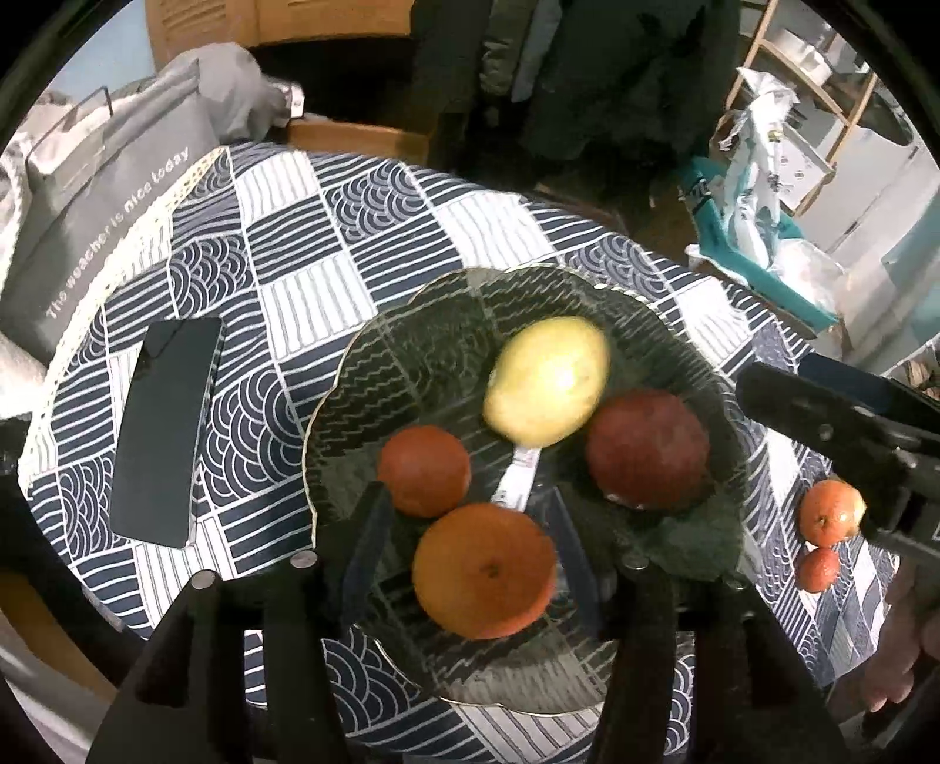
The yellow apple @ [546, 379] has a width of 5.7 cm.
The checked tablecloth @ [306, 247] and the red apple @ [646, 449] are 26.7 cm apart.
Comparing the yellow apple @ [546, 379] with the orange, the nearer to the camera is the orange.
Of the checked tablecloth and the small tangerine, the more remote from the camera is the checked tablecloth.
